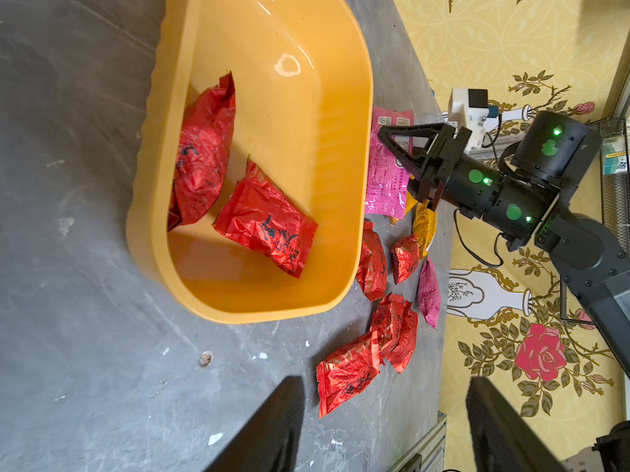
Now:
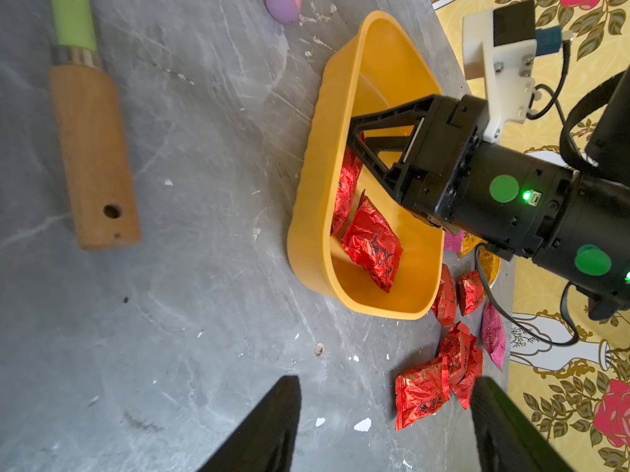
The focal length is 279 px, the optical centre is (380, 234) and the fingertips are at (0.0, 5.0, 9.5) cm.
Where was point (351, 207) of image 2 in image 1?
[224, 180]
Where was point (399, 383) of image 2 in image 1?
[321, 369]
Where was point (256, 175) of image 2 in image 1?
[51, 137]
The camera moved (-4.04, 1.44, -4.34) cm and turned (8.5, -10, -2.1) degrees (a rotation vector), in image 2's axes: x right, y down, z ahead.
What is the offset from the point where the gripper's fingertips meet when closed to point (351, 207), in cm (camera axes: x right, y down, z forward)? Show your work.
Same point in image 1: (224, 180)
Lens distortion: small
With the camera's turn undone = (224, 180) rotated by (-8.5, 10, 2.1) degrees = (286, 220)
Parallax in x = 286 - 351 = -65 px
Pixels from centre = 286 - 380 = -94 px
Depth = (focal length * move right - pixels from centre * move ahead) / parallax = (279 * (-4.04) - (-94) * (-4.34)) / (-65) = (-1127.16 - 407.96) / (-65) = -1535.12 / (-65) = 23.6 cm
Right of the camera = (x - centre x) * depth / focal length = (351 - 380) * 23.6 / 279 = -2.5 cm
Down from the camera = (y - centre y) * depth / focal length = (207 - 234) * 23.6 / 279 = -2.3 cm
Offset = (right, down, depth) - fingertips = (-2.5, -2.3, 23.6) - (0.0, 5.0, 9.5) = (-2.5, -7.3, 14.1) cm
If I closed now, would that point be between the fingertips? no
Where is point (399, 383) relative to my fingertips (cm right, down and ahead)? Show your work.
Same point in image 1: (321, 369)
Lens distortion: small
With the camera's turn undone = (321, 369) rotated by (-8.5, 10, 2.1) degrees = (362, 419)
Parallax in x = 362 - 399 = -37 px
Pixels from centre = 362 - 380 = -18 px
Depth = (focal length * move right - pixels from centre * move ahead) / parallax = (279 * (-4.04) - (-18) * (-4.34)) / (-37) = (-1127.16 - 78.12) / (-37) = -1205.28 / (-37) = 32.6 cm
Right of the camera: about 2.1 cm
Down from the camera: about 16.3 cm
Offset = (right, down, depth) - fingertips = (2.1, 16.3, 32.6) - (0.0, 5.0, 9.5) = (2.1, 11.3, 23.1) cm
If I closed now, would that point be between the fingertips? no
